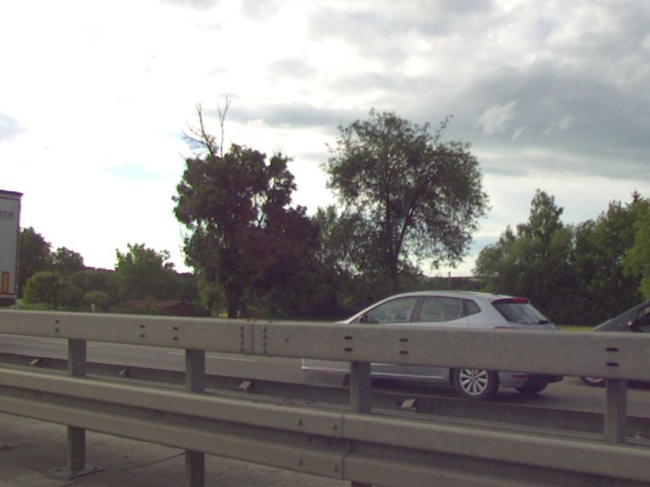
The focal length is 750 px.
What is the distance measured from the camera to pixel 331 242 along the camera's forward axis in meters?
24.0

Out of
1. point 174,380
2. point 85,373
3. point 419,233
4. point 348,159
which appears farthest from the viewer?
point 419,233

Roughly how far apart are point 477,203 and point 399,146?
10.1 ft

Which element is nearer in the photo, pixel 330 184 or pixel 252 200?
pixel 330 184

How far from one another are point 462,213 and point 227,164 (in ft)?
26.3

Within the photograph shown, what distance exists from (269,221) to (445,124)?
6861mm

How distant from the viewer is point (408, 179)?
70.4 ft

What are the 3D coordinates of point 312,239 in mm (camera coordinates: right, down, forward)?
(-444, -150, 27470)

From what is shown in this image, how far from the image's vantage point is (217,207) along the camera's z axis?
25.1 meters

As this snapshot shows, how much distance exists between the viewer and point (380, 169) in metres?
21.4

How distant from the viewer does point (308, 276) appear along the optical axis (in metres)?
25.4

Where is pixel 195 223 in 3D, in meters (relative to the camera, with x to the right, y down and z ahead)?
(-4.59, -0.69, 26.95)

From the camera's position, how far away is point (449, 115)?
22.7 m

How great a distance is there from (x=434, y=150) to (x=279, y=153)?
23.2 ft

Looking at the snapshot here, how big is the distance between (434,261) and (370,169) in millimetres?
3234

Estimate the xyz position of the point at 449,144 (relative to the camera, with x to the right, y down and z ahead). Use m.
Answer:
(3.79, -2.89, 22.79)

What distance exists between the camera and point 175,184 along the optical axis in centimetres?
2634

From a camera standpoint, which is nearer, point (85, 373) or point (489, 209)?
point (85, 373)

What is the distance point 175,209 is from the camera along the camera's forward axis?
2643 cm

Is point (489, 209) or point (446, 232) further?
point (446, 232)

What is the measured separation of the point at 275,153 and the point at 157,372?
1547cm

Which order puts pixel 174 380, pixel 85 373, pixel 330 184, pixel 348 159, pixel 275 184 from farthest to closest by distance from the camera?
pixel 275 184 > pixel 330 184 > pixel 348 159 > pixel 85 373 > pixel 174 380

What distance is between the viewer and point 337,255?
24514mm
